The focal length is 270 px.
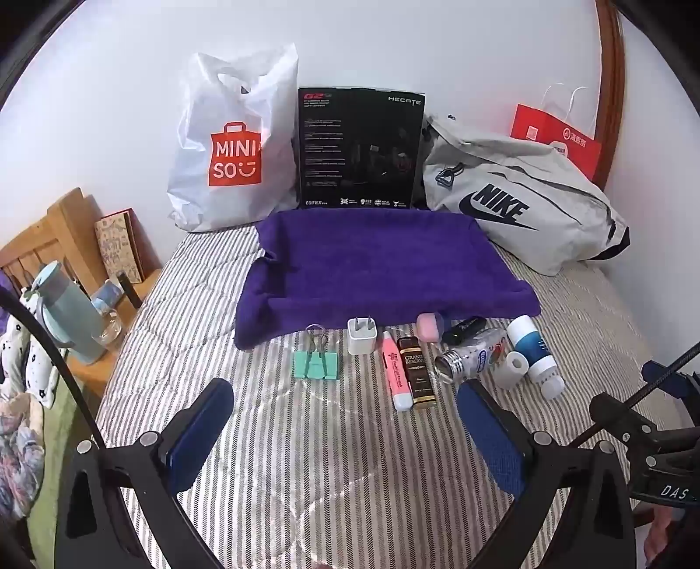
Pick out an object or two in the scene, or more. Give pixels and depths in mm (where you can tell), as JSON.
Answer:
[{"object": "pink highlighter", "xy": [397, 372], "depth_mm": 246}, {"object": "white charger plug", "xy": [361, 336], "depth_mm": 257}, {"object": "black Hecate box", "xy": [361, 149], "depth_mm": 406}, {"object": "teal bottle", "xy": [72, 310]}, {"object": "white Miniso bag", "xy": [234, 144], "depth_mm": 322}, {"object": "purple towel", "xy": [376, 263], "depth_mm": 371}]

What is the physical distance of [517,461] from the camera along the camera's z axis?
0.183 ft

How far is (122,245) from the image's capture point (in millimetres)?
538

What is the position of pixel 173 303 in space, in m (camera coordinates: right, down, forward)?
(-0.239, -0.001, 0.317)

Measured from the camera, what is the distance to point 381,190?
46.4cm

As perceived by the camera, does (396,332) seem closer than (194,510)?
No

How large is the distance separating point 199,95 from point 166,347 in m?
0.385

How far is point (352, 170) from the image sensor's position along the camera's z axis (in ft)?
1.426

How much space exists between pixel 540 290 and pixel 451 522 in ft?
1.203

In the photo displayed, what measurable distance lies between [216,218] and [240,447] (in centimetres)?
36.8

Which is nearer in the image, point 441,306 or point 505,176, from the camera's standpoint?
point 441,306

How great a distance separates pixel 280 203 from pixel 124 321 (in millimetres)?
502

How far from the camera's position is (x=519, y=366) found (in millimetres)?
233

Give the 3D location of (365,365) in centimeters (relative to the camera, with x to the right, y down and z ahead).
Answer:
(1.9, 6.1, 26.4)

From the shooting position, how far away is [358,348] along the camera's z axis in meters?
0.266

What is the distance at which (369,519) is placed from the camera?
0.523ft

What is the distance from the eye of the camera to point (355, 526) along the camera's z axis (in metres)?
0.155
